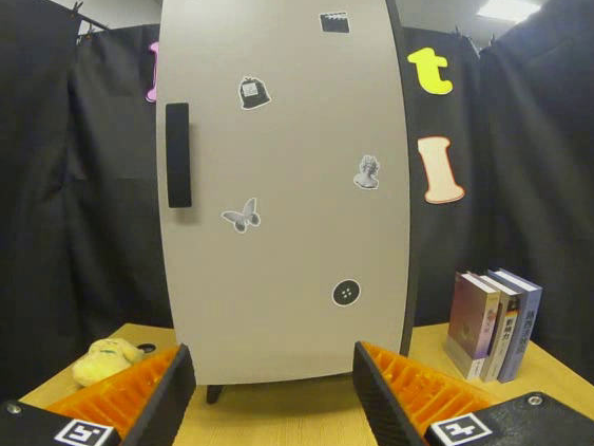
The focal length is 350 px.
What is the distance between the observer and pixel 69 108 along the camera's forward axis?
1.022 m

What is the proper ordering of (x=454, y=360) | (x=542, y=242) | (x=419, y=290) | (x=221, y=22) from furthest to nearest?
(x=419, y=290) → (x=542, y=242) → (x=454, y=360) → (x=221, y=22)

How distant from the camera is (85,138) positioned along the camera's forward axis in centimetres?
102.0

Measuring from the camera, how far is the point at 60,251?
956mm

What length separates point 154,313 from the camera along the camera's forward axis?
1.048 meters

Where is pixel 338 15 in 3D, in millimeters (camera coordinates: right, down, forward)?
(63, -332, 401)

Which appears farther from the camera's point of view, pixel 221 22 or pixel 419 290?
pixel 419 290

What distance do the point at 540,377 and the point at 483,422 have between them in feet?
2.396

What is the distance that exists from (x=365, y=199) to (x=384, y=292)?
14.7cm

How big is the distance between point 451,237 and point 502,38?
103.8 cm

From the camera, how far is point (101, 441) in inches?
2.44

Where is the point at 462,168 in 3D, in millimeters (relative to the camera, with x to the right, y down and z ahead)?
(684, -246, 1292)

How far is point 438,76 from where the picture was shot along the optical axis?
1.352 m

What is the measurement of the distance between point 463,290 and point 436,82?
113.2 cm

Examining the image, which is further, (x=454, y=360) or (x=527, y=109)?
(x=527, y=109)

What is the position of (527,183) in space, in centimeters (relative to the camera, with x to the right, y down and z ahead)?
(85.1, -15.2, 106.4)

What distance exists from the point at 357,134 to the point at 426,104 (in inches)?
44.11

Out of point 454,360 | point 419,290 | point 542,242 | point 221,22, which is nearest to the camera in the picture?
point 221,22

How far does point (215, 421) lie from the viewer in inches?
19.62

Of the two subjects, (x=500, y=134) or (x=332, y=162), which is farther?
(x=500, y=134)

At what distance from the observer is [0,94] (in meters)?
0.698

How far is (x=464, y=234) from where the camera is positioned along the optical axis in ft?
4.137

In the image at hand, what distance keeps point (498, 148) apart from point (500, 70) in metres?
0.411
